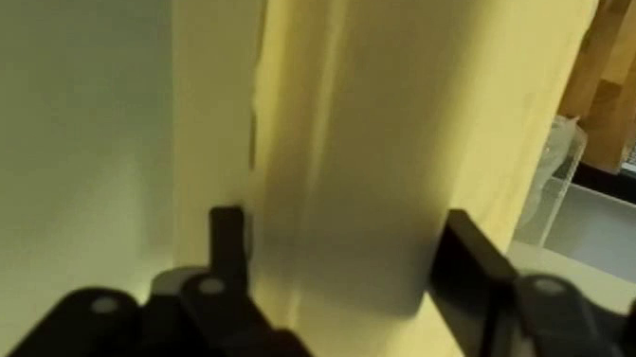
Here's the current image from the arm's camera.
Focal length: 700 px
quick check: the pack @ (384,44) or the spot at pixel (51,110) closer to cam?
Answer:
pack @ (384,44)
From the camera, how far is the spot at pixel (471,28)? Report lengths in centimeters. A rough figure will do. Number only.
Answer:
13
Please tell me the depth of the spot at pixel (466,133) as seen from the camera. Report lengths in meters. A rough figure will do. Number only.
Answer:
0.15
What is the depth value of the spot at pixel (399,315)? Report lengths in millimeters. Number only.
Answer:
168
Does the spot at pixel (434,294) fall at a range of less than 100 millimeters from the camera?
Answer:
no
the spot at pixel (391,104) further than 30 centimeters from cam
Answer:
no
